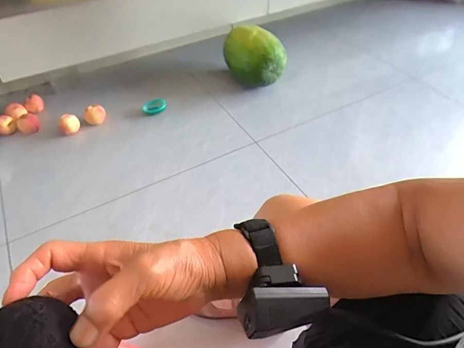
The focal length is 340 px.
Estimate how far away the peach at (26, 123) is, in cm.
122.9
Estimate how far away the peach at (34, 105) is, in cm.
131.2
